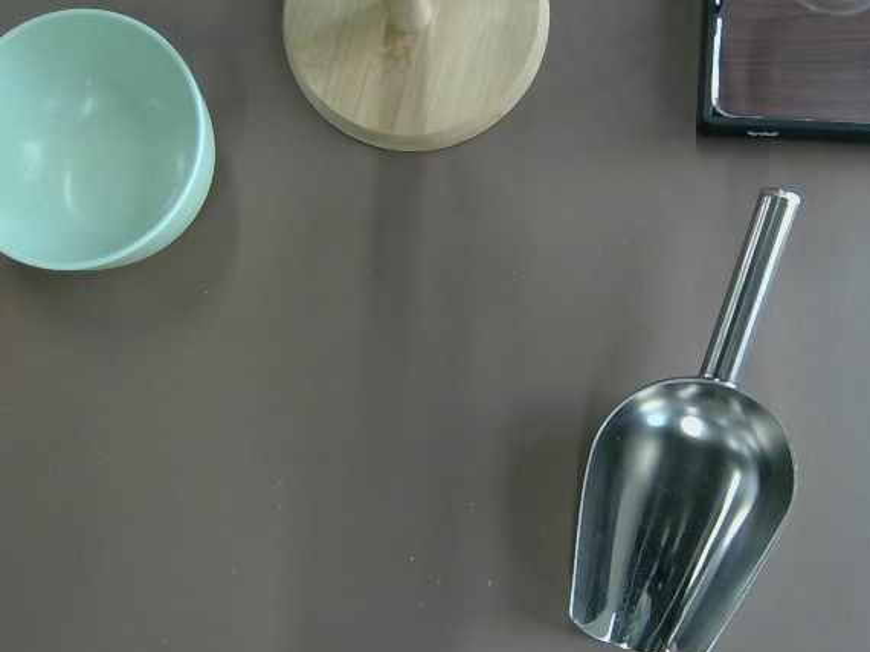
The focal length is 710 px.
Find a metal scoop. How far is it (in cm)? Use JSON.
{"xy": [690, 466], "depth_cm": 35.5}
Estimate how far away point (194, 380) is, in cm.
39.4
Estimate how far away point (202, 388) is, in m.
0.39
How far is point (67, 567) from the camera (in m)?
0.39
